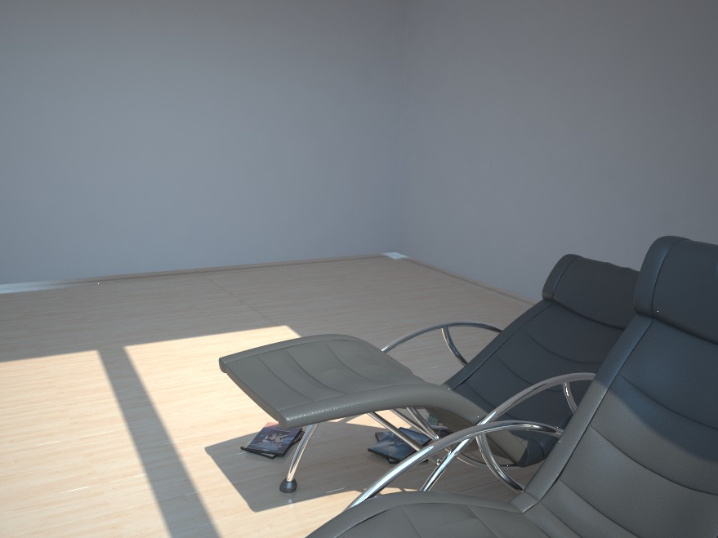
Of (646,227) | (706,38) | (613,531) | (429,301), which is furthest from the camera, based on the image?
(429,301)

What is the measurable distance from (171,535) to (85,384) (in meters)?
1.70

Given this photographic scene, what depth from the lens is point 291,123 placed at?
7.25 m

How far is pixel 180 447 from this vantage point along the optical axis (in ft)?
11.5

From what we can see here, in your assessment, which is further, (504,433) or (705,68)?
(705,68)

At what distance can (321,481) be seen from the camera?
3.26 metres

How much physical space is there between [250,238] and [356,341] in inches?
174

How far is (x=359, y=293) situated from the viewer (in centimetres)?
653

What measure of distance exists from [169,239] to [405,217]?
2.59 m

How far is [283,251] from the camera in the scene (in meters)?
7.51

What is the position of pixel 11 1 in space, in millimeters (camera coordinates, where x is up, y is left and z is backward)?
(2158, 2796, -5779)

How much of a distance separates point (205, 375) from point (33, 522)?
1669 mm

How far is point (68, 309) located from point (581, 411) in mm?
4442

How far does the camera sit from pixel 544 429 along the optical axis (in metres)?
2.47

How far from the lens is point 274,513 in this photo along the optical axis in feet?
9.83

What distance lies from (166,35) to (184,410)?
12.7 feet

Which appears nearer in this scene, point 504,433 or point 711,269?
point 711,269

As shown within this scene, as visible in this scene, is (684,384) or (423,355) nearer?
(684,384)

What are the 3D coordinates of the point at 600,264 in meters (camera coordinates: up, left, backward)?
(0.02, -1.17, -3.53)

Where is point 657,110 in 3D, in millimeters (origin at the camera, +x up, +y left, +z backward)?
(1127, -2119, -5173)

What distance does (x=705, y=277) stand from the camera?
7.67 ft

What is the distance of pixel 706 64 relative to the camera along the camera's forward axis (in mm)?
4820

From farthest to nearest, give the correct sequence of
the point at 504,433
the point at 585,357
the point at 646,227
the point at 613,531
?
the point at 646,227, the point at 585,357, the point at 504,433, the point at 613,531
